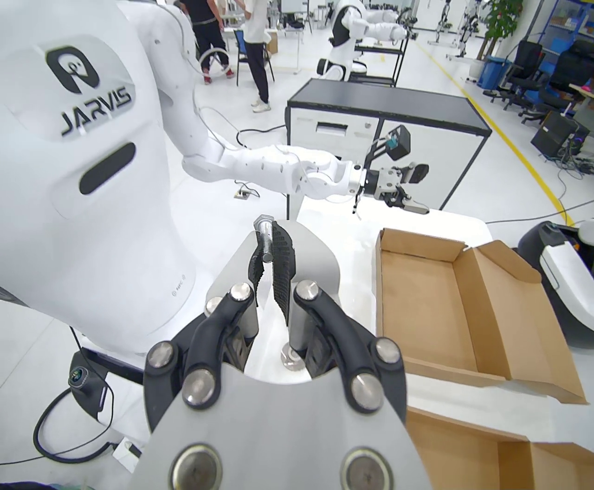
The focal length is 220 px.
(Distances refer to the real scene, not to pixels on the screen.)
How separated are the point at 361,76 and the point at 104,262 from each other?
3.096 metres

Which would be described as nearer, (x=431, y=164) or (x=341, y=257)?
(x=341, y=257)

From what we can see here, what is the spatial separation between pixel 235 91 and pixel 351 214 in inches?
144.79

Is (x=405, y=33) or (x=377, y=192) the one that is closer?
(x=377, y=192)

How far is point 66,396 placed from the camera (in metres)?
0.994

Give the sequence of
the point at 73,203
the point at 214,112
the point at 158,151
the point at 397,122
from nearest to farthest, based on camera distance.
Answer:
the point at 73,203 < the point at 158,151 < the point at 397,122 < the point at 214,112

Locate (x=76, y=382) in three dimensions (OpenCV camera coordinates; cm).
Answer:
(-70.6, 49.1, 72.9)

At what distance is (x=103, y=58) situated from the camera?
17.3cm

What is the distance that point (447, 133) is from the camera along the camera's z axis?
2.406 ft

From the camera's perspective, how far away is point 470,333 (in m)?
0.458

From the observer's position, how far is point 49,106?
0.142 meters

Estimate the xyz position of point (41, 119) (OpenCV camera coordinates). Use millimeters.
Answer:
(-163, -82, 139)

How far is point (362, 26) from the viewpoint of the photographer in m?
1.239

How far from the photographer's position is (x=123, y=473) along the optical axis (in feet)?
2.643

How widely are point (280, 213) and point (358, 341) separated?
65.10 inches

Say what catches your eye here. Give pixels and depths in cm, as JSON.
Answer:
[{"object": "silver-grey bolt", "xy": [263, 226], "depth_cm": 13.3}]

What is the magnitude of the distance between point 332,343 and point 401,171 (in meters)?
0.519

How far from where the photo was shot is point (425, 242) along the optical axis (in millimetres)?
563
